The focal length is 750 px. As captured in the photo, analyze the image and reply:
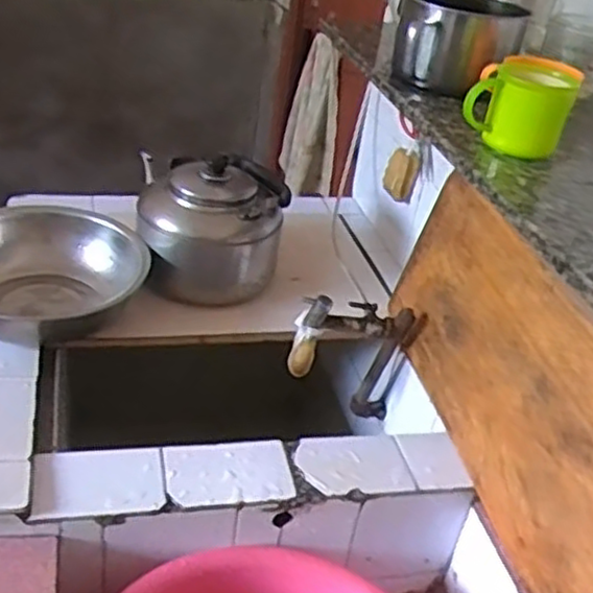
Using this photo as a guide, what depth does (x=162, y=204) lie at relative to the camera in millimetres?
1177

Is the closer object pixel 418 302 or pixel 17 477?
pixel 17 477

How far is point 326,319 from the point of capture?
3.494ft

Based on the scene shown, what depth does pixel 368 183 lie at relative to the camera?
1.544 m

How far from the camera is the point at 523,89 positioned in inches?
27.62

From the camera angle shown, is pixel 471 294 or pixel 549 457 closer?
pixel 549 457

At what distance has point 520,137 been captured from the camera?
71.7cm

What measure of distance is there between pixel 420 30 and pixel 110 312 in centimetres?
56.5

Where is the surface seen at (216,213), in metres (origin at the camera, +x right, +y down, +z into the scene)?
(-0.124, -0.128, 1.158)

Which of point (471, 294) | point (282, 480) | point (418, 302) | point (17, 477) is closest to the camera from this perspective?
point (17, 477)

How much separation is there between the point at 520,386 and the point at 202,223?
53.5 centimetres

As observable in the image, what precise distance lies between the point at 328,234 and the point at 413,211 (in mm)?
155

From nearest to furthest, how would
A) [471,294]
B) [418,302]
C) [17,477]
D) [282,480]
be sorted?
[17,477], [282,480], [471,294], [418,302]

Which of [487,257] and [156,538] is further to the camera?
[487,257]

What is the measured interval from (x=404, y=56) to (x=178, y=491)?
21.94 inches

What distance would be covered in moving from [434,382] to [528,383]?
0.616 ft

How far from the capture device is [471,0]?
2.944 feet

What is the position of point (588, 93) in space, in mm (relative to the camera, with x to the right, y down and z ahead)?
(350, -244, 914)

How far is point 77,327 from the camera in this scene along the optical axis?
1.028 m

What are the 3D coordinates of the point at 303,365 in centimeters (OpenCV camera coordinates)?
(1.0, 10.1, 109.6)

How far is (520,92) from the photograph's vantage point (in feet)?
2.303

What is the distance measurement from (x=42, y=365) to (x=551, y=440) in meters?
0.649

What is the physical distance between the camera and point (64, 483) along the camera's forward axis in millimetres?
868
